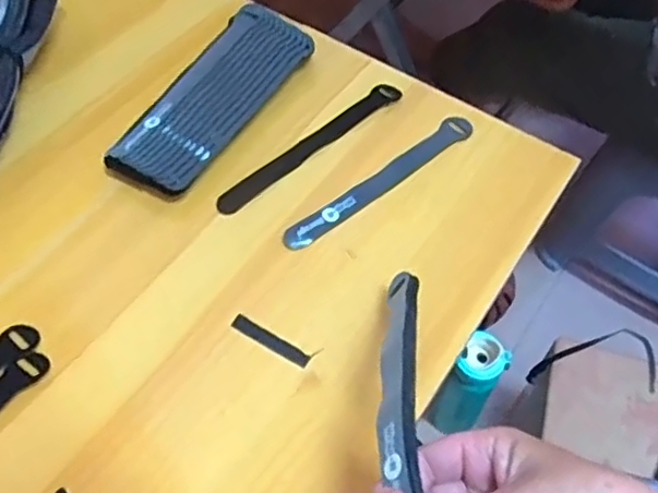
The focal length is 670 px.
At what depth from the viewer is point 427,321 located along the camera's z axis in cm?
47.9

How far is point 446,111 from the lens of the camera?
58.7 centimetres

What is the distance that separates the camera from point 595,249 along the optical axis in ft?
3.323

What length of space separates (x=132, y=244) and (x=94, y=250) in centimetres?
2.8

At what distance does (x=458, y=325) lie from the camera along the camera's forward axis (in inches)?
18.76

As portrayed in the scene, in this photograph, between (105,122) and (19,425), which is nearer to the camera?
(19,425)

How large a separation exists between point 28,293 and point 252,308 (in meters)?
0.159

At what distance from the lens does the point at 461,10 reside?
1.214m

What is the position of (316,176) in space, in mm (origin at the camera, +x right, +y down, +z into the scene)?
(-10, -57, 545)

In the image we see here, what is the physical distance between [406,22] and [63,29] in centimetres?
83.3

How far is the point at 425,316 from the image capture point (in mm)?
482

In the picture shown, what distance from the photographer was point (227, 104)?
559 mm

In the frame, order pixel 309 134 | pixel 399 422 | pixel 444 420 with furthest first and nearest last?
pixel 444 420
pixel 309 134
pixel 399 422

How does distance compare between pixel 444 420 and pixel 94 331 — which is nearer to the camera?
pixel 94 331

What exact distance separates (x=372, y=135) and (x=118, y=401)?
0.293 meters

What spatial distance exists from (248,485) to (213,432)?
0.137ft

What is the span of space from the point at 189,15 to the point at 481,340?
480 mm

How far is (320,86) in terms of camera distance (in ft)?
1.983

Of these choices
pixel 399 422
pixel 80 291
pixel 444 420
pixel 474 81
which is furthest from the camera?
pixel 474 81

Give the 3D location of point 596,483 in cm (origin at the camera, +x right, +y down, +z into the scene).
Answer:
(12.5, 11.1, 30.5)

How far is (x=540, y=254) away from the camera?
1072 mm

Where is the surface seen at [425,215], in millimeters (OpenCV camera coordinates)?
(77, -25, 534)

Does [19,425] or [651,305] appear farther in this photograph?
[651,305]
